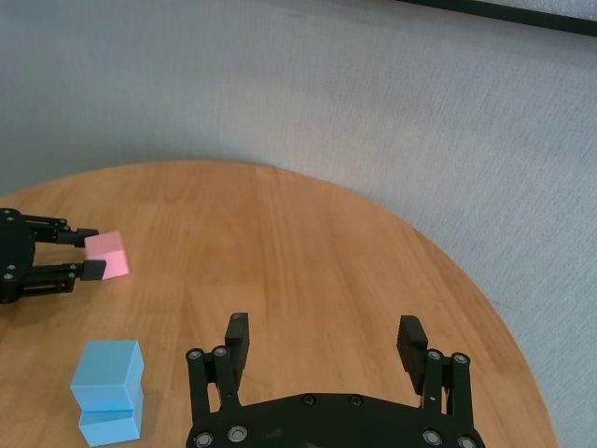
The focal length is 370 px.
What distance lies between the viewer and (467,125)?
1.405 feet

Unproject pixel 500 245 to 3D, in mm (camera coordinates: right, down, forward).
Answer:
(272, 25, 493)

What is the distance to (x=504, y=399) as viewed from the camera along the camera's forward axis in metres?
0.293

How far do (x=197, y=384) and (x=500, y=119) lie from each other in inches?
16.80

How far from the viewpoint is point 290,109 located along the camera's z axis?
497 mm

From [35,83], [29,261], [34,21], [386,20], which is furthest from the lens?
[35,83]

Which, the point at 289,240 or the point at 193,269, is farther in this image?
the point at 289,240

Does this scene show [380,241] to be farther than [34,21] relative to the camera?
No

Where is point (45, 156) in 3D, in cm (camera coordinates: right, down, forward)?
(-50.1, -13.8, 72.1)

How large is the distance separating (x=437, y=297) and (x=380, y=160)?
20.0cm

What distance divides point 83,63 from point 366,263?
537mm

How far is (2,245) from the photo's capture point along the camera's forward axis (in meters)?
0.280

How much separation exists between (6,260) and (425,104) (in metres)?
0.437

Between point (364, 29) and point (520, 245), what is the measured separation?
339 mm

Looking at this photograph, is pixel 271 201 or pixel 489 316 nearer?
pixel 489 316

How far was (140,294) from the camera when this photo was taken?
1.102 feet

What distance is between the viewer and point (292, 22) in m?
0.436

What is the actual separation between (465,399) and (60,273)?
30.4 cm

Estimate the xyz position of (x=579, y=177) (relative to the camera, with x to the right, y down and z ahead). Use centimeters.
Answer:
(32.1, -5.5, 41.5)

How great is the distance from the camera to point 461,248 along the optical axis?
517 millimetres

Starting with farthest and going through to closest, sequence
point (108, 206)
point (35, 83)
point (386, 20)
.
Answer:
point (35, 83)
point (108, 206)
point (386, 20)

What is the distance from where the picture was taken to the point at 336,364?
30.3 centimetres

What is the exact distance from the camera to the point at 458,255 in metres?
0.523
